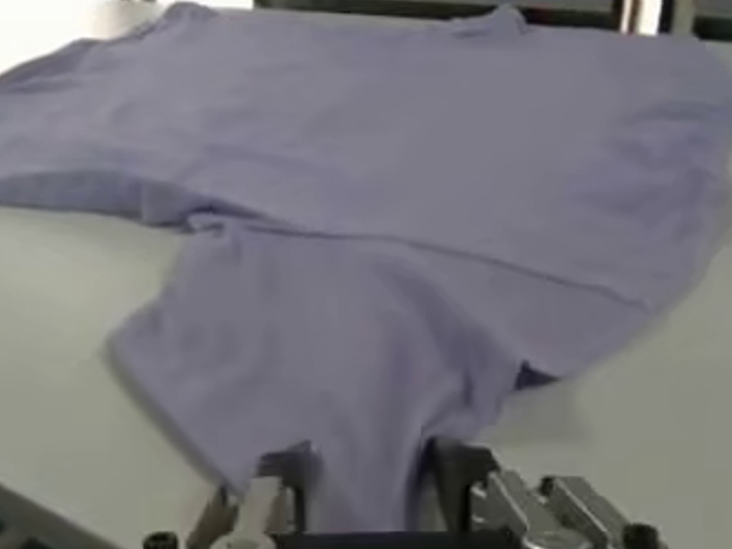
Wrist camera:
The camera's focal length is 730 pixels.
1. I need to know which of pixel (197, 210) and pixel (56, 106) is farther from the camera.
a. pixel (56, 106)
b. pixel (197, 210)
a
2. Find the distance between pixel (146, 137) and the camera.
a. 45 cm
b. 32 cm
a
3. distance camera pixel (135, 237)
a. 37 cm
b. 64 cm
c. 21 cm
a
